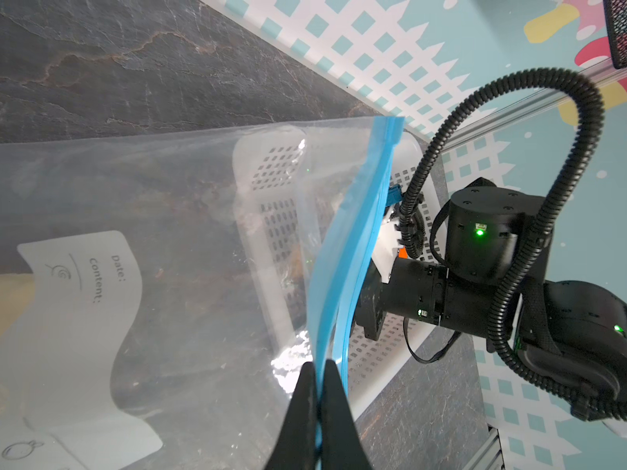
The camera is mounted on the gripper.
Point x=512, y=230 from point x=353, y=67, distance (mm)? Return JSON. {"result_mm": 456}
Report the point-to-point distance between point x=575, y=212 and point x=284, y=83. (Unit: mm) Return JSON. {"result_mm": 677}
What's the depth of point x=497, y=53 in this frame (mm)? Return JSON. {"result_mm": 511}
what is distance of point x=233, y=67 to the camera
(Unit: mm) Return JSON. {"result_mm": 352}
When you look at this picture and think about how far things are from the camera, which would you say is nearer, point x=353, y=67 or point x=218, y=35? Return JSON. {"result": "point x=218, y=35"}
